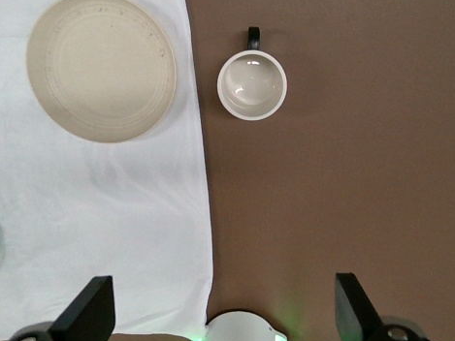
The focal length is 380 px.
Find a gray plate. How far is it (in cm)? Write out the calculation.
Pixel: (101, 66)
Opposite edges: (45, 11), (156, 122)
Span in the image = sqrt((156 - 45)^2 + (122 - 11)^2) = 157 px
Physical span: about 23.0 cm
Depth = focal length * physical span / span in the image = 380 * 23.0 / 157 = 55.7 cm
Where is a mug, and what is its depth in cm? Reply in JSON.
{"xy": [251, 85], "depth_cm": 59.6}
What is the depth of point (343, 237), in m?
0.671
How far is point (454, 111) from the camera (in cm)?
60.5
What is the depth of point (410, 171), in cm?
63.5
